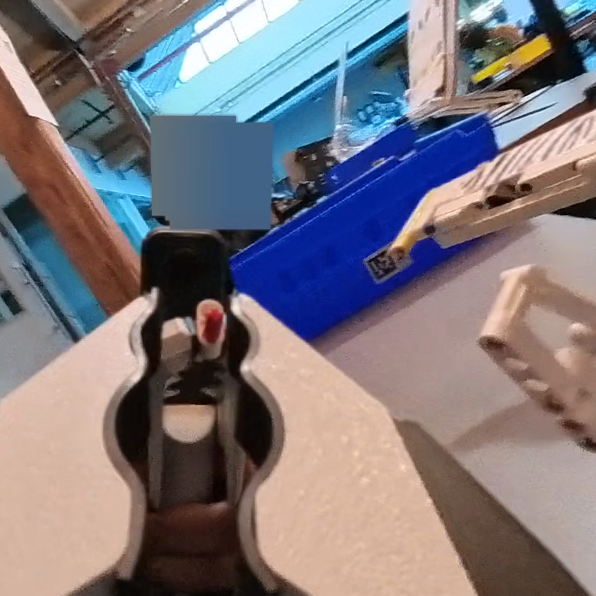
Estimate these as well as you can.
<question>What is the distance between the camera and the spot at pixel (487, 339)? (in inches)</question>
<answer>6.1 inches.</answer>
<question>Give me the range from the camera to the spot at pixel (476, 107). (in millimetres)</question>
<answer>1467 millimetres.</answer>
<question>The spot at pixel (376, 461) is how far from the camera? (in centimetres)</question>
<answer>8.8 centimetres.</answer>
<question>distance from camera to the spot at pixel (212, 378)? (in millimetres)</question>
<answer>217 millimetres.</answer>
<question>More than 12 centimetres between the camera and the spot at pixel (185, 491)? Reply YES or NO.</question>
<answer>YES.</answer>
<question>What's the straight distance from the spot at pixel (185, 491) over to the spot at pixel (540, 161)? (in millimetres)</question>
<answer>209 millimetres.</answer>
